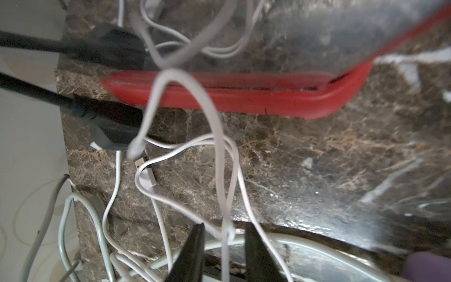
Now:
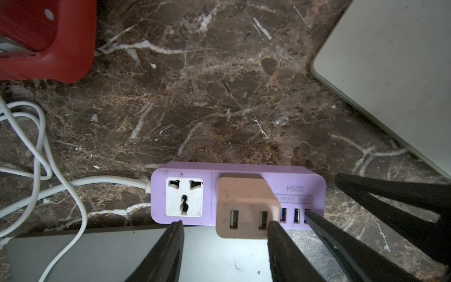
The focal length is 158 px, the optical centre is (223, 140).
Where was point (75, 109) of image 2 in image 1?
[281, 146]
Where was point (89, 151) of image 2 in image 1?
[288, 202]
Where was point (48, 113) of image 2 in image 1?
[243, 145]
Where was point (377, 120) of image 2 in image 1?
out of view
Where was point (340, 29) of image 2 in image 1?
out of view
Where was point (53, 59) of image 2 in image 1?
[339, 99]
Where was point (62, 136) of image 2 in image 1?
[255, 175]
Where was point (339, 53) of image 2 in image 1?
out of view
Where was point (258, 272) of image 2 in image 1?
out of view
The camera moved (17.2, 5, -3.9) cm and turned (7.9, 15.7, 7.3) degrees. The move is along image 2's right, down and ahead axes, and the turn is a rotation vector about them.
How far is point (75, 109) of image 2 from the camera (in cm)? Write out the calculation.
Same point in image 1: (281, 146)
Lens distortion: small
Corrected for the turn = (281, 146) rotated by (-7.9, -15.7, -7.3) degrees = (237, 163)
Parallax in x = 237 - 75 = 162 px
Pixels from centre = 237 - 223 = 14 px
Depth = (focal length · move right - pixels from centre · move ahead) / parallax = (158 · 17.2 - 14 · (-3.9)) / 162 = (2717.6 - (-54.6)) / 162 = 2772.2 / 162 = 17.1 cm
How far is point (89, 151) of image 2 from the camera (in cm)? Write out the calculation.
Same point in image 1: (288, 202)
Lens distortion: small
Corrected for the turn = (288, 202) rotated by (-7.9, -15.7, -7.3) degrees = (252, 216)
Parallax in x = 252 - 89 = 163 px
Pixels from centre = 252 - 223 = 29 px
Depth = (focal length · move right - pixels from centre · move ahead) / parallax = (158 · 17.2 - 29 · (-3.9)) / 163 = (2717.6 - (-113.1)) / 163 = 2830.7 / 163 = 17.4 cm
